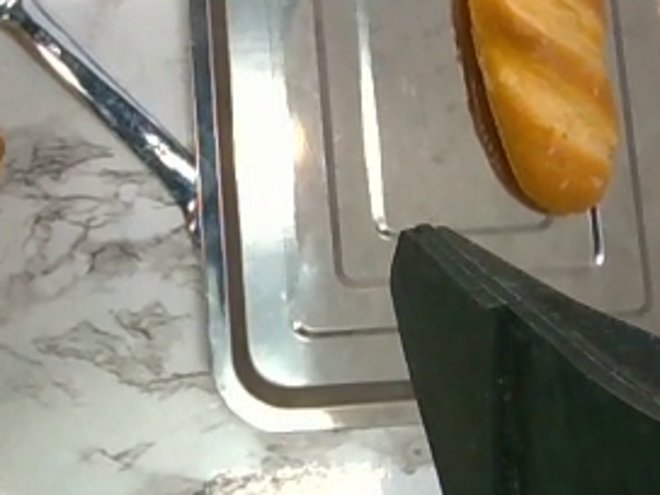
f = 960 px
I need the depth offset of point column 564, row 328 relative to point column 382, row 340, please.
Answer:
-37.0 centimetres
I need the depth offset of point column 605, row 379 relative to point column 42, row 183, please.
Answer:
-36.6 centimetres
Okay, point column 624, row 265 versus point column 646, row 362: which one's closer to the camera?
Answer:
point column 646, row 362
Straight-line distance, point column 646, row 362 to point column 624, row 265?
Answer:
41.7 centimetres
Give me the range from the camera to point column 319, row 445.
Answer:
47.9 centimetres
